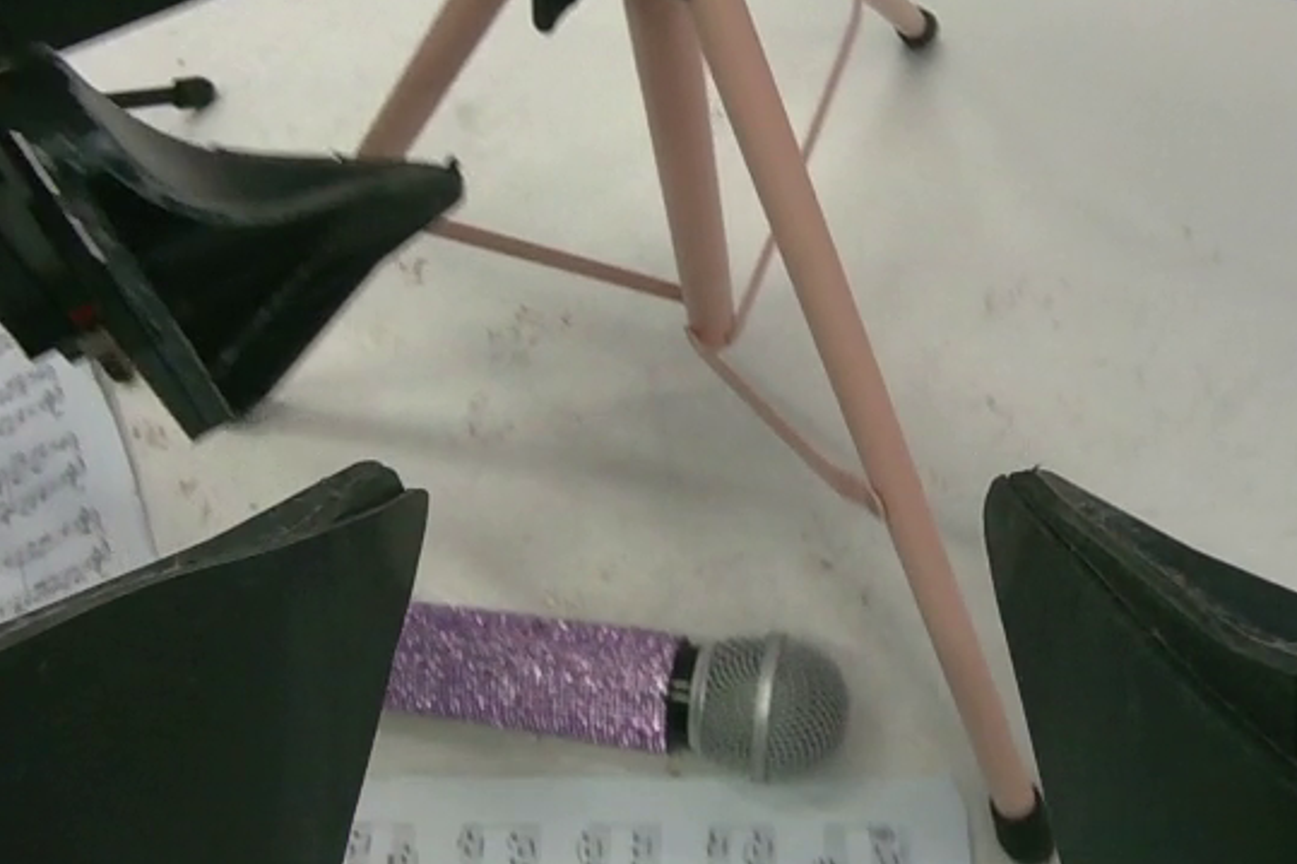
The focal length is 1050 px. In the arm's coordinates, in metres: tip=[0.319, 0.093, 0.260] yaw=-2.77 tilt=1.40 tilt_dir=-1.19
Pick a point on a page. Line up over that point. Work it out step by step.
Page: pixel (482, 857)
Spot straight below the gripper: (761, 751)
Error right in the image ≈ -0.099 m
Error up in the image ≈ -0.027 m
Image right, in the arm's axes = (cos(yaw), sin(yaw)) = (cos(-2.77), sin(-2.77)) = (-0.932, -0.363)
Image up, in the arm's axes = (-sin(yaw), cos(yaw)) = (0.363, -0.932)
Move = error right × image right + error up × image up = -0.099 × (-0.932, -0.363) + (-0.027) × (0.363, -0.932) = (0.082, 0.061) m
Target = tip + move = (0.319, 0.093) + (0.082, 0.061) = (0.401, 0.154) m
Length of the move = √(0.082² + 0.061²) = 0.102 m
Already lined up (within 0.02 m)? 0.102 ≥ 0.02, so no
